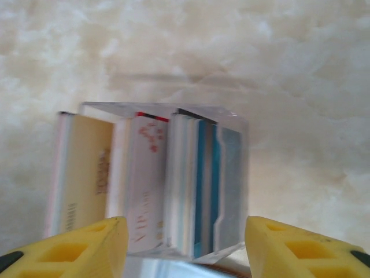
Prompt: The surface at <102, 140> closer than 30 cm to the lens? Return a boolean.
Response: True

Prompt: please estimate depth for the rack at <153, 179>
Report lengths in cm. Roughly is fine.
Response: 15 cm

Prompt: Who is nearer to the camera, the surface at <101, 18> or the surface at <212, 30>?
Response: The surface at <212, 30>

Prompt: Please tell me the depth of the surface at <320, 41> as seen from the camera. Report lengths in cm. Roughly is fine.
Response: 19 cm

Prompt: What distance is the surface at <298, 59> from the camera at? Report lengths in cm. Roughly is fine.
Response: 19 cm

